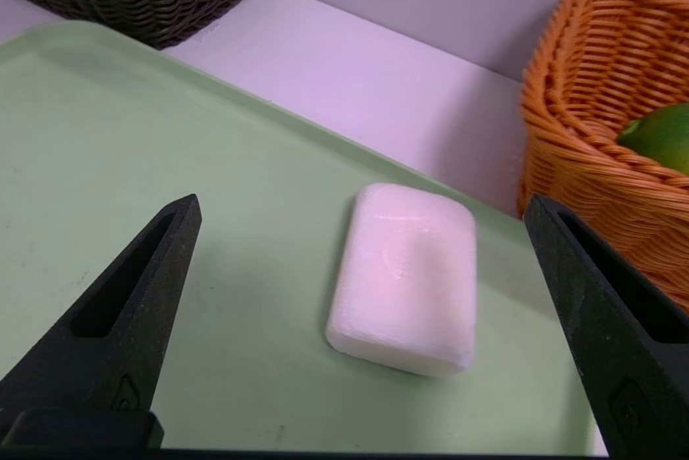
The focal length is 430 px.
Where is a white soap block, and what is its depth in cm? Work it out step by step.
Pixel: (401, 324)
Edges: (341, 264), (475, 294)
Size in pixels = √((475 − 341)² + (294 − 264)²) = 137 px
Physical size ≈ 5.8 cm
Depth = focal length × physical size ÷ size in pixels = 430 × 5.8 ÷ 137 = 18.2 cm
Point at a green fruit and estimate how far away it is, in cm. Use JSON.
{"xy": [686, 135], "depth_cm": 20.6}
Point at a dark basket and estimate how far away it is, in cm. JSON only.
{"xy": [155, 14], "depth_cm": 27.7}
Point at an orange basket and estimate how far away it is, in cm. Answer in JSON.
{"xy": [637, 53], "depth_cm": 27.4}
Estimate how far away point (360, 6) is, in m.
0.364
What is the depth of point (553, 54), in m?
0.201
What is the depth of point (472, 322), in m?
0.175
